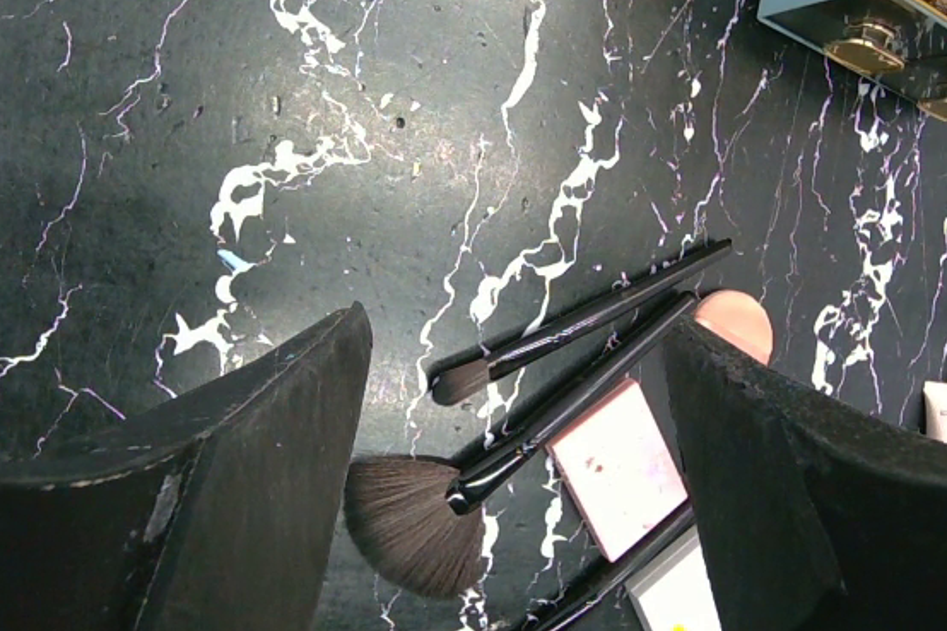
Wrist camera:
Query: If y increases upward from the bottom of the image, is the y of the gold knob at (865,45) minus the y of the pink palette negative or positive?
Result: positive
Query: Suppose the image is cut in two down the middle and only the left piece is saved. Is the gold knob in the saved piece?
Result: no
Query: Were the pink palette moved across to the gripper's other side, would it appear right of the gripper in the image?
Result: no
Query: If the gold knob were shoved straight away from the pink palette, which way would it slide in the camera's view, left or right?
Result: right
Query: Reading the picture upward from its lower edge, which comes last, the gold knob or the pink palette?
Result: the gold knob
